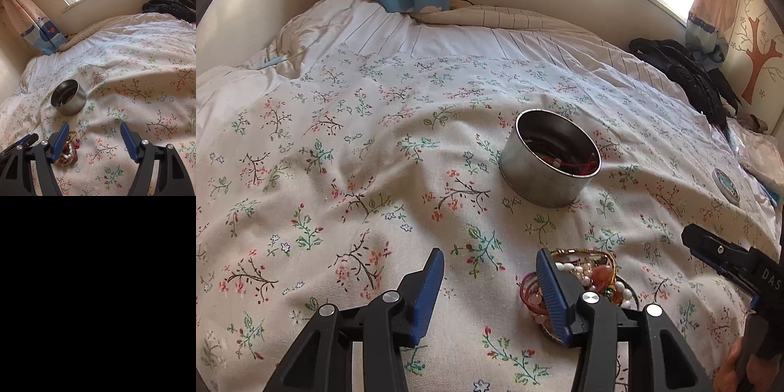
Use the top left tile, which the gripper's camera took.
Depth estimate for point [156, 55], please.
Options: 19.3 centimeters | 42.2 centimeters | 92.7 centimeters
19.3 centimeters
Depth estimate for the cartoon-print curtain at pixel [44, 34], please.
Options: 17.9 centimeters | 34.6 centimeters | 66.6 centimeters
66.6 centimeters
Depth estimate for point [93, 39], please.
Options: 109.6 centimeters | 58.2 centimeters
58.2 centimeters
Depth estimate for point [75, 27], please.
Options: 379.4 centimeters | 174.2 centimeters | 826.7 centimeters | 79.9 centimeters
79.9 centimeters
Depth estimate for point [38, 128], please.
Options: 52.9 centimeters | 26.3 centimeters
26.3 centimeters
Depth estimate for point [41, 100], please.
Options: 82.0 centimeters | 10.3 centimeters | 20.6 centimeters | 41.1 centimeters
41.1 centimeters
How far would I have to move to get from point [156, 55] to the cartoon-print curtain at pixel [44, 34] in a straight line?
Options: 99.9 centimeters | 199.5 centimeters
99.9 centimeters
